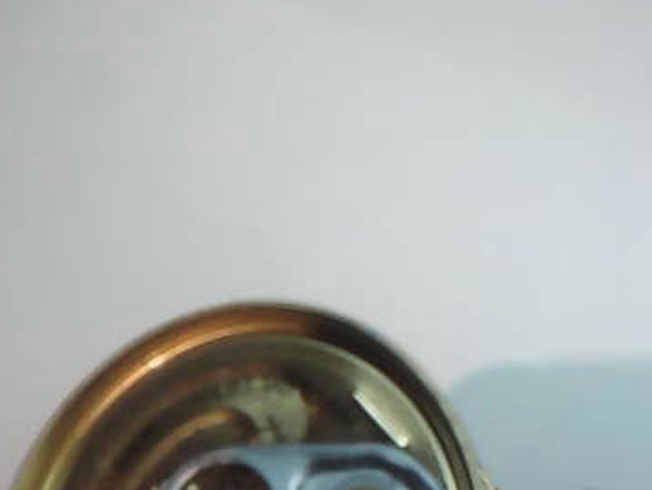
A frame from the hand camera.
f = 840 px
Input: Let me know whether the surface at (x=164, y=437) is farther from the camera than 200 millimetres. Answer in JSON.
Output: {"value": false}
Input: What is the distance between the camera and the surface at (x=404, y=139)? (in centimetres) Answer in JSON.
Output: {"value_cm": 32.5}
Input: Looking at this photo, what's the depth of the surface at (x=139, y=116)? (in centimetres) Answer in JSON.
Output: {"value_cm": 38.2}
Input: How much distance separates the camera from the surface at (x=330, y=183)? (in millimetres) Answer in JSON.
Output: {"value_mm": 328}
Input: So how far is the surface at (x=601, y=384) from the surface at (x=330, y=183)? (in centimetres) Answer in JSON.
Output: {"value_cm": 12.8}
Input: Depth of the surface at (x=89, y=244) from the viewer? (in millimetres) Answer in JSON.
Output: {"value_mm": 358}
